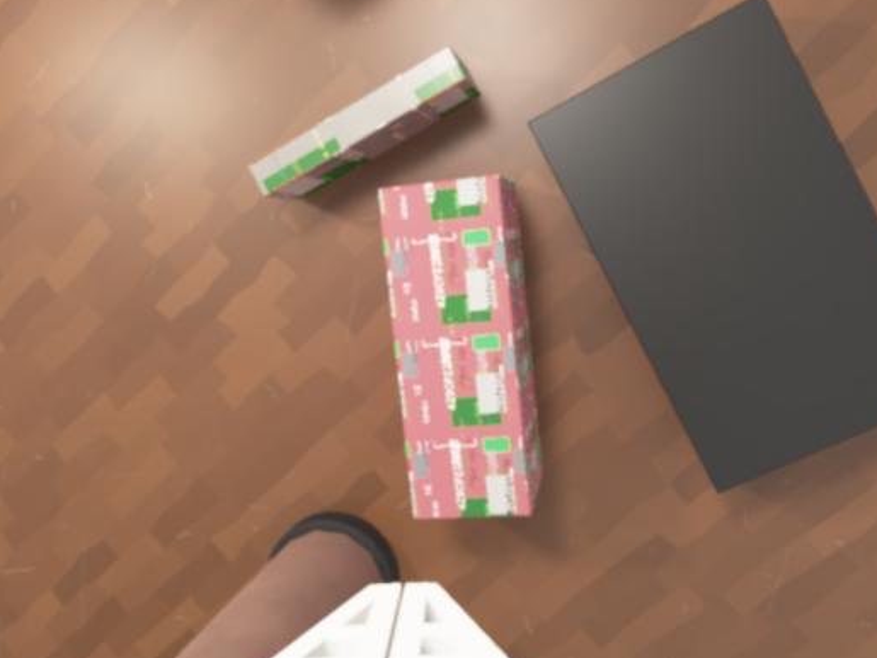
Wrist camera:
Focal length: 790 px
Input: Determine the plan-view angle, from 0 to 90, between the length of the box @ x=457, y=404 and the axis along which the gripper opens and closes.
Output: ~86°
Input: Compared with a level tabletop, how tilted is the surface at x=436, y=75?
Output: ~0°
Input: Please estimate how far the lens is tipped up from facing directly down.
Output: ~14°
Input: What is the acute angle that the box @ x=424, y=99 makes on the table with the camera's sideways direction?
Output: ~28°
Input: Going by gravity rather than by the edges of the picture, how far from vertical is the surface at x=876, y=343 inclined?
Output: ~90°
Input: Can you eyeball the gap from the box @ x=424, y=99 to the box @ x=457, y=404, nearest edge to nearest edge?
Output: ~33 millimetres
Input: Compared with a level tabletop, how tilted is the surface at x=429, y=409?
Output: ~0°
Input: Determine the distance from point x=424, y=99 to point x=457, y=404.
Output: ~171 millimetres
